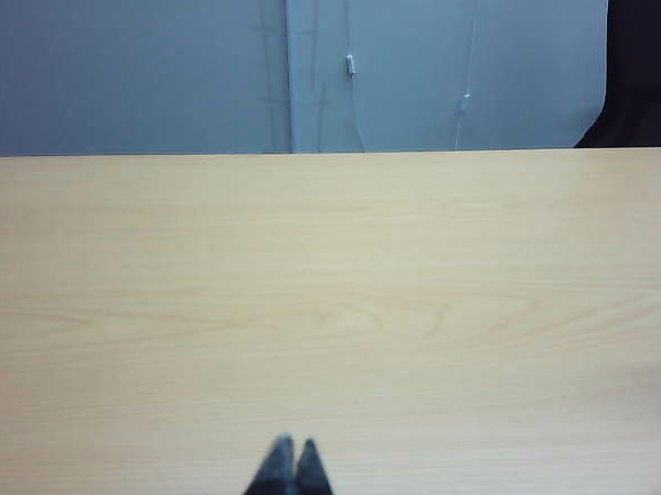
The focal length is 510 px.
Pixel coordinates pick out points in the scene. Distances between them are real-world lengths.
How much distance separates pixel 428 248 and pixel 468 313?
107 mm

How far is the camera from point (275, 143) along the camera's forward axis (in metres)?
2.062

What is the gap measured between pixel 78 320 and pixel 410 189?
1.264 ft

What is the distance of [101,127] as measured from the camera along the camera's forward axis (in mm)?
1991

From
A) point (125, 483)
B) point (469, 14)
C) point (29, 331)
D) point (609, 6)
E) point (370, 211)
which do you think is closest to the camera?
point (125, 483)

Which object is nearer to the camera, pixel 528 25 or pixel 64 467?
pixel 64 467

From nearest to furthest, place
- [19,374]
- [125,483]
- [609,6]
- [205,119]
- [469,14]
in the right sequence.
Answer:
[125,483] → [19,374] → [609,6] → [469,14] → [205,119]

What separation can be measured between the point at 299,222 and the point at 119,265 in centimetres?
17.7

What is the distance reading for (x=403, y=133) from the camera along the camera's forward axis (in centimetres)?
204.7

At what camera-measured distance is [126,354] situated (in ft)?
1.181

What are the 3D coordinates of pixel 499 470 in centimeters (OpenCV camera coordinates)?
(9.0, 12.0, 27.0)

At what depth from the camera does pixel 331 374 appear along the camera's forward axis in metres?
0.336

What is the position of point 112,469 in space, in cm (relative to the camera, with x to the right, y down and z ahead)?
(-11.6, 11.9, 27.7)

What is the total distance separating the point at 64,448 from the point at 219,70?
181.4 centimetres

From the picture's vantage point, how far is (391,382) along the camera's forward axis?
330 mm

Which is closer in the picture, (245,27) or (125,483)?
(125,483)

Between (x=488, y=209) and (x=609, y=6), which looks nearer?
(x=488, y=209)

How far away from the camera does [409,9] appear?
1.832 m

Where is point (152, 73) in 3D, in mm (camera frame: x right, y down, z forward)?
(-650, -637, 1905)

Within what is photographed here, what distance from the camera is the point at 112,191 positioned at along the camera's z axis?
0.621m

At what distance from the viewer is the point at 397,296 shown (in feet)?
1.363

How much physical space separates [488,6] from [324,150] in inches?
31.33

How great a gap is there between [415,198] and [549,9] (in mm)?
1620
